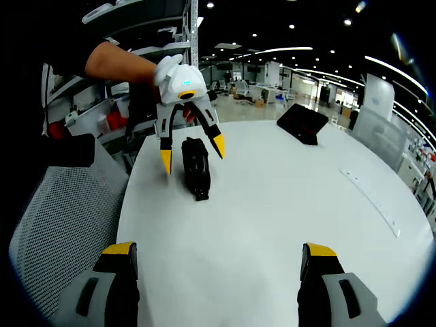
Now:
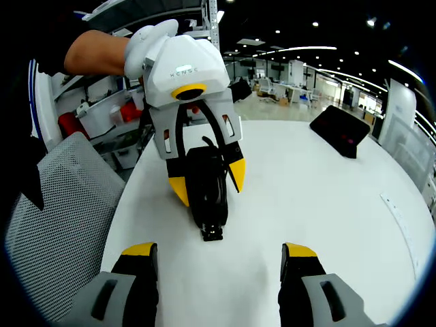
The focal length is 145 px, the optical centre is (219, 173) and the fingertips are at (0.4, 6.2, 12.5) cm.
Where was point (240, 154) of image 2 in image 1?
[218, 131]
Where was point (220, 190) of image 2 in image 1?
[204, 164]
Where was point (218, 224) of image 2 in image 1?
[205, 189]
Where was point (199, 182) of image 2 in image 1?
[190, 155]
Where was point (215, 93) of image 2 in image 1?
[199, 97]
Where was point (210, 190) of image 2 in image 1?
[198, 163]
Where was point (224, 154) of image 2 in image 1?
[208, 132]
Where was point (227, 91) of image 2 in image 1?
[206, 95]
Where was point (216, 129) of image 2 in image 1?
[201, 118]
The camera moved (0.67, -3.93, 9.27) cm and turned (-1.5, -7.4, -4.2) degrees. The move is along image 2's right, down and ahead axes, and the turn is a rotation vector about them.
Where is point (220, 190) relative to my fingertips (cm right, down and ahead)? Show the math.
In image 1: (204, 164)
Lens distortion: small
Without the rotation = (204, 164) rotated by (1.5, 7.4, 4.2) degrees = (224, 160)
Parallax in y = 160 - 190 = -30 px
Pixels from centre = 160 - 173 = -13 px
Depth = (focal length × move down - pixels from centre × move ahead) / parallax = (145 × (-3.93) - (-13) × 9.27) / (-30) = (-569.85 - (-120.51)) / (-30) = -449.34 / (-30) = 15.0 cm
Right of the camera = (x - centre x) × depth / focal length = (220 - 219) × 15.0 / 145 = 0.1 cm
Down from the camera = (y - centre y) × depth / focal length = (190 - 173) × 15.0 / 145 = 1.8 cm
Offset = (right, down, depth) - fingertips = (0.1, 1.8, 15.0) - (0.4, 6.2, 12.5) = (-0.3, -4.4, 2.5) cm
Would the fingertips close on that exact spot? no
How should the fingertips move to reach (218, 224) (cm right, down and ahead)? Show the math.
In image 1: (205, 189)
Lens distortion: too large to triangulate
Depth by eye ≈ 16.8 cm
Right of the camera ≈ -0.1 cm
Down from the camera ≈ 6.3 cm
Offset = (right, down, depth) - fingertips = (-0.1, 6.3, 16.8) - (0.4, 6.2, 12.5) = (-0.5, 0.1, 4.3) cm
Would the fingertips close on that exact spot? no
